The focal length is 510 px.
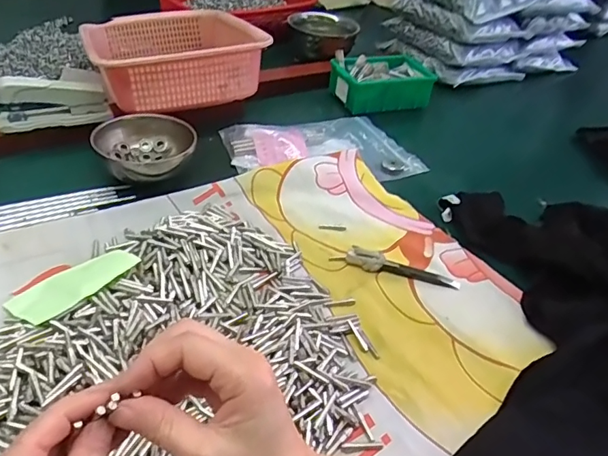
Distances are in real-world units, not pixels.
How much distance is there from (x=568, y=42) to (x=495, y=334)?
2.498ft

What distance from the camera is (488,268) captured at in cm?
49.7

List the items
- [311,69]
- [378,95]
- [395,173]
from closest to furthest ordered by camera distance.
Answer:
[395,173] → [378,95] → [311,69]

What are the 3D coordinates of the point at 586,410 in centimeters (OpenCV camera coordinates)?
(20.2, 13.0, 36.1)

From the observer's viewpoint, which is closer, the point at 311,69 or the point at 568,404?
the point at 568,404

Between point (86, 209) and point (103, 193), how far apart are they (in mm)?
32

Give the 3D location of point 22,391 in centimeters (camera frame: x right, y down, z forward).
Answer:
(-18.7, 10.9, 33.7)

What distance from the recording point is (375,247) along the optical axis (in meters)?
0.519

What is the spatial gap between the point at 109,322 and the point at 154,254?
0.266 ft

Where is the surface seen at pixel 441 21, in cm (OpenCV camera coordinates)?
(22.8, -34.2, 83.8)

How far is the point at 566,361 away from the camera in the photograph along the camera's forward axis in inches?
15.49

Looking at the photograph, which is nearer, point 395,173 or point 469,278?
point 469,278

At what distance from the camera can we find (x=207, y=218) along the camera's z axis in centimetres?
51.2

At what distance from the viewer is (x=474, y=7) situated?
79.0cm

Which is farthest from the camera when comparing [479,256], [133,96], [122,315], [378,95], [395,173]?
[378,95]

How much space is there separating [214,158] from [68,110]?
176 mm

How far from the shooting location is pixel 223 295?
439 millimetres

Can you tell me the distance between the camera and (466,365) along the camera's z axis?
0.404m

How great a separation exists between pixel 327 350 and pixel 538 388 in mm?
159

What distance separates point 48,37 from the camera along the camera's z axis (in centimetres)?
83.0

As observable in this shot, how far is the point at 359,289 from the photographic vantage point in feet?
1.522

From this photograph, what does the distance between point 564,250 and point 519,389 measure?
0.155 metres

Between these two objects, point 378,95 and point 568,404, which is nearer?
point 568,404
